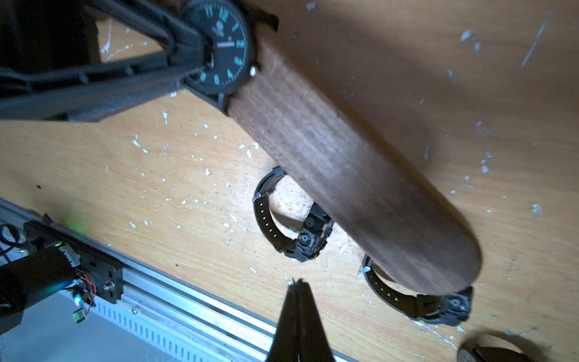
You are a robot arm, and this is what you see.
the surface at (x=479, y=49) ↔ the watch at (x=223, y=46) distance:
176 millimeters
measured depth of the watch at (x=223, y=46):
97 millimeters
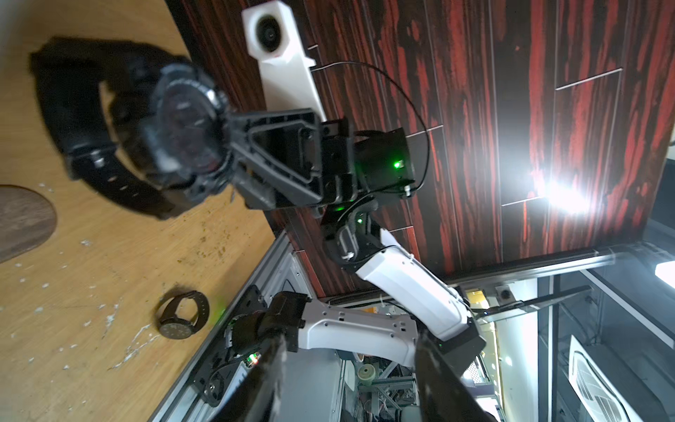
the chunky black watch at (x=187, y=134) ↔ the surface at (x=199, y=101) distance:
16 millimeters
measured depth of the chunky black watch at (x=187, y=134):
90 millimeters
